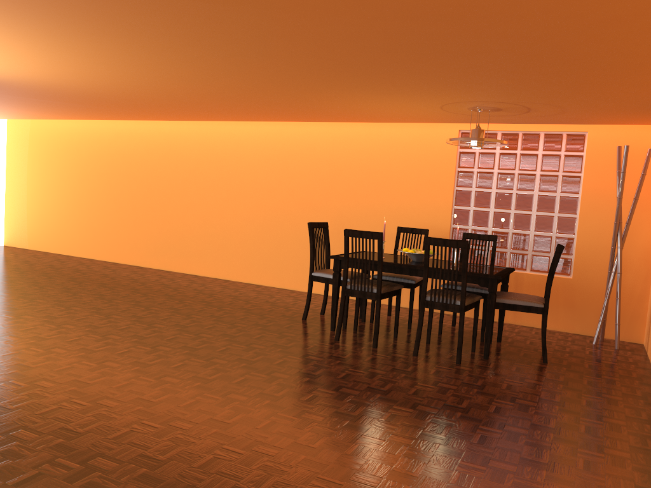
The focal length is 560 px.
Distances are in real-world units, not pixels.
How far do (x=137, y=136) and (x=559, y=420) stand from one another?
19.0ft

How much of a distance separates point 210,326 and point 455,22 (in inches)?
111

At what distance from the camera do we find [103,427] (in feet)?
7.58

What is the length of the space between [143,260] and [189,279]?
3.27 feet

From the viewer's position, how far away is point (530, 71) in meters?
2.85

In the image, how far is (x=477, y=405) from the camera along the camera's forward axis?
2893mm

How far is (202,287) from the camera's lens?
5773mm

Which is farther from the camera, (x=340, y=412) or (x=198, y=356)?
(x=198, y=356)

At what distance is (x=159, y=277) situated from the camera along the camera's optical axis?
6.18 m

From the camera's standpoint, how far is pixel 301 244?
596 centimetres

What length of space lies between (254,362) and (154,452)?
1.25 m

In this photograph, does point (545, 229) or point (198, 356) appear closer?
point (198, 356)

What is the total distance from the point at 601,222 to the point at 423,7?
11.1 ft

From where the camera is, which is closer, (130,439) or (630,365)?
(130,439)

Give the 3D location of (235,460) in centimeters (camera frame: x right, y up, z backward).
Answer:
(-34, -81, -211)

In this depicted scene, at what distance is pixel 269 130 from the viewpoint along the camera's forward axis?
6064 mm

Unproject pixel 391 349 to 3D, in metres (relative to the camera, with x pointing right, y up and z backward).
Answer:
(0.45, -0.73, -3.87)

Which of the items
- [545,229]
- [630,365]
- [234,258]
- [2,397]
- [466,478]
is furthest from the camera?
[234,258]

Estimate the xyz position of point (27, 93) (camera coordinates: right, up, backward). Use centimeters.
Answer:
(-256, 130, -484)

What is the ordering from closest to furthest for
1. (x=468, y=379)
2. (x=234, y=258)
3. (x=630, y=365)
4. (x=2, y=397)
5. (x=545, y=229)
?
(x=2, y=397) → (x=468, y=379) → (x=630, y=365) → (x=545, y=229) → (x=234, y=258)

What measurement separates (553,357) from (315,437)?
2.31 m

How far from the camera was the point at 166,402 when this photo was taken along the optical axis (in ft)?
8.64

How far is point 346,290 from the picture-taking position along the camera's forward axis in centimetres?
398
